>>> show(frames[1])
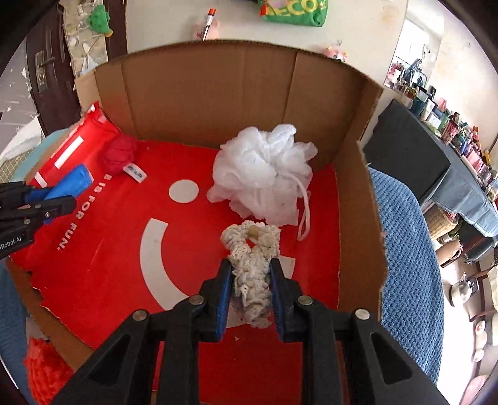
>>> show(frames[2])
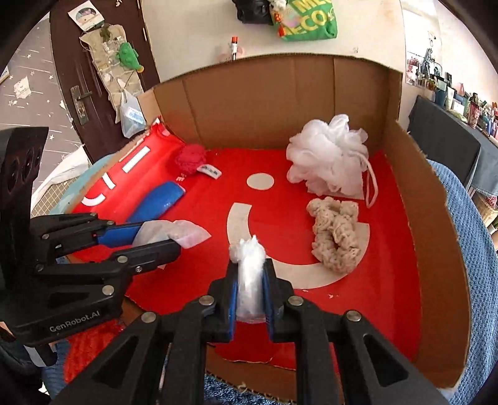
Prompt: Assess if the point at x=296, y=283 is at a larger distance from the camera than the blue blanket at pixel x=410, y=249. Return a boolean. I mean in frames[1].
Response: false

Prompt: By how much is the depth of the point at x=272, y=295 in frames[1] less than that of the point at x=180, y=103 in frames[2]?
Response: 0.152 m

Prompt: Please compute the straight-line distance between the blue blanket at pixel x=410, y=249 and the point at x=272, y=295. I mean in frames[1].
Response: 0.207 m

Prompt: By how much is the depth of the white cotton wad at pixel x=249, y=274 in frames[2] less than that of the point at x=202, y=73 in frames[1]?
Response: 0.046 m

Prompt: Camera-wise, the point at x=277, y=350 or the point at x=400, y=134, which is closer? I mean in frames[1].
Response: the point at x=277, y=350

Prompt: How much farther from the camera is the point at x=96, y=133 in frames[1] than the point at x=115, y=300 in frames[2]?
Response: 0.125 m

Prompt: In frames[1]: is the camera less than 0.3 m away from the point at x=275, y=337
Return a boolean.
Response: true

